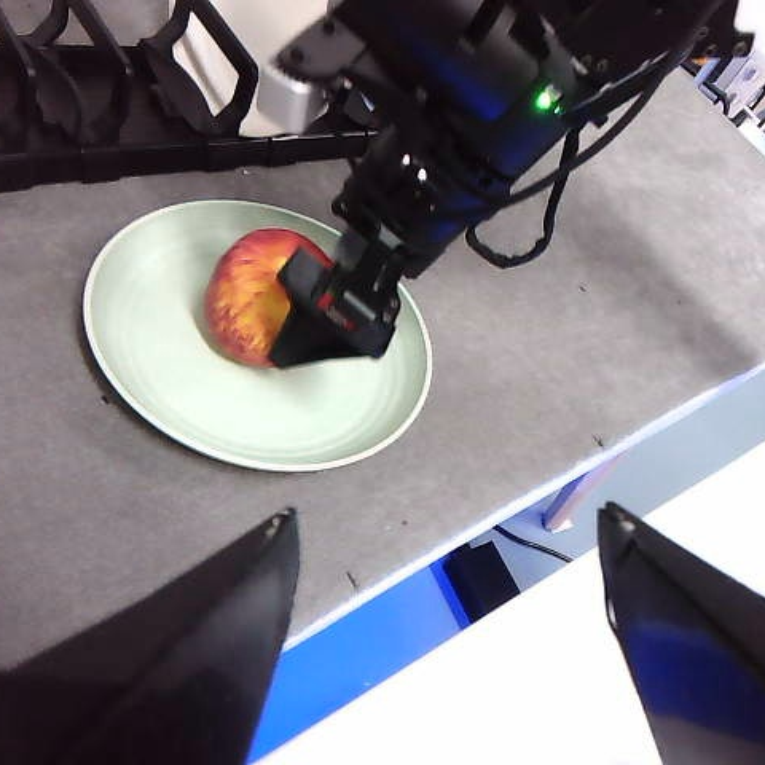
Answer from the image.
The rack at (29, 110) sits 416 mm from the gripper's fingertips.
To center on the green plate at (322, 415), the arm must translate left.
The distance separating the apple from the fingertips is 277 mm.
